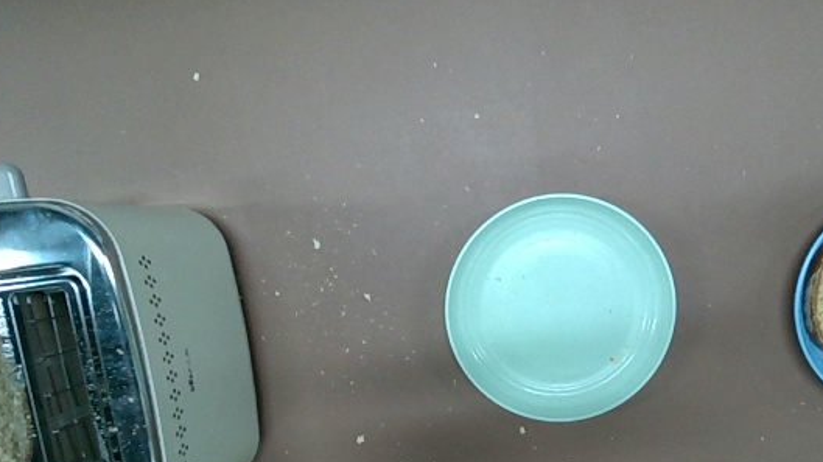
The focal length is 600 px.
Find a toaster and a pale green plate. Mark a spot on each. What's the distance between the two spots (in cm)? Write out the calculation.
Toaster: at (109, 304), depth: about 37.1 cm
Pale green plate: at (562, 288), depth: about 53.8 cm
Difference across the image: about 30.3 cm
Depth difference = 53.8 - 37.1 = 16.7 cm
Straight-line distance = sqrt(difference across the image^2 + depth difference^2) = sqrt(30.3^2 + 16.7^2) = 34.6 cm
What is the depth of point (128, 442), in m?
0.384
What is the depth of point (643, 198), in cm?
53.2
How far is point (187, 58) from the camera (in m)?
0.525
